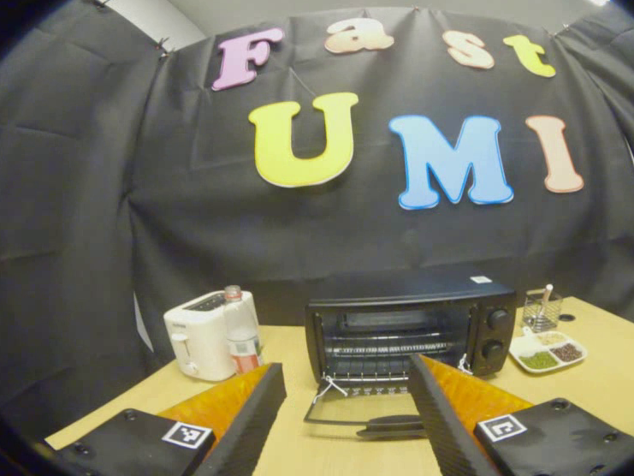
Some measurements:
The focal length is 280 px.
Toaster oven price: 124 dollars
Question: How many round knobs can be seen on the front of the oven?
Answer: There are two round knobs on the front of the oven.

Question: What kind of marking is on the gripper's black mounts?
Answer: Black-and-white square marker tags

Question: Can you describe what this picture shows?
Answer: A two-fingered gripper faces a wooden table holding a white toaster, a bottle, an open black toaster oven and a divided dish, with colorful letters on a black curtain behind.

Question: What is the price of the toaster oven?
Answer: 124 dollars

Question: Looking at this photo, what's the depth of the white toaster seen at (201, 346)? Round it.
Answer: 19 inches

